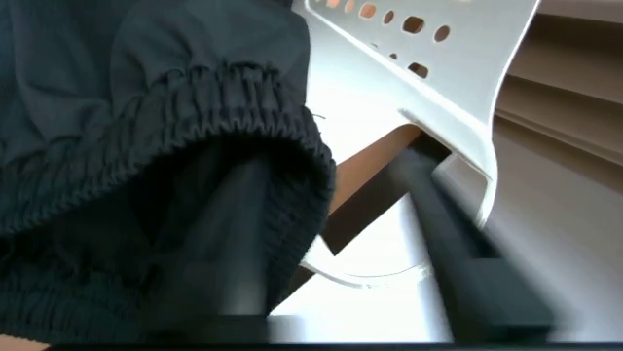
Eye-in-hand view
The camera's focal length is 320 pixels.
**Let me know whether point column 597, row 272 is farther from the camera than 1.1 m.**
no

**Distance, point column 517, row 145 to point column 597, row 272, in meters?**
0.236 m

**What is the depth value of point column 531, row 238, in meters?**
0.524 m

